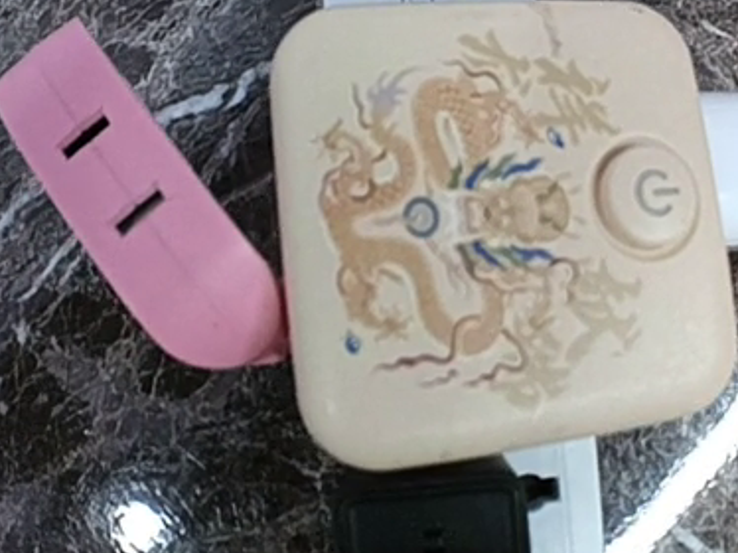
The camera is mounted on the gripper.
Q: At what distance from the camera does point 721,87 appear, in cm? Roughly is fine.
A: 17cm
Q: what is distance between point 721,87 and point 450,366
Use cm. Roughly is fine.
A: 15cm
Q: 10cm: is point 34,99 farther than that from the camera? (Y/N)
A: N
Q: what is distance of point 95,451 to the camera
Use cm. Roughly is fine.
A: 17cm
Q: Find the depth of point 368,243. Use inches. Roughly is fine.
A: 3in
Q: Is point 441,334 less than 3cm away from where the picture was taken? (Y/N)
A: N
